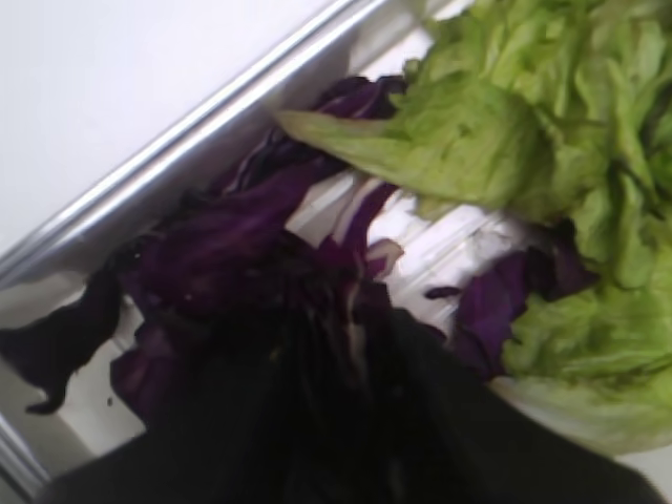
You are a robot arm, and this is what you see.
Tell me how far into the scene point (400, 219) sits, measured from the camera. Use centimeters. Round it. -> It's roughly 14cm from the lens.
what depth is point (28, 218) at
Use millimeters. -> It's roughly 137mm from the lens.
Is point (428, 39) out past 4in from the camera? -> Yep.
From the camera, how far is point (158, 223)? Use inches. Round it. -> Close to 5in.
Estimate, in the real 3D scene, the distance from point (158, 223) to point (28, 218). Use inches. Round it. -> 2in or so.
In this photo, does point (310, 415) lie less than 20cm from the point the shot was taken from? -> Yep.
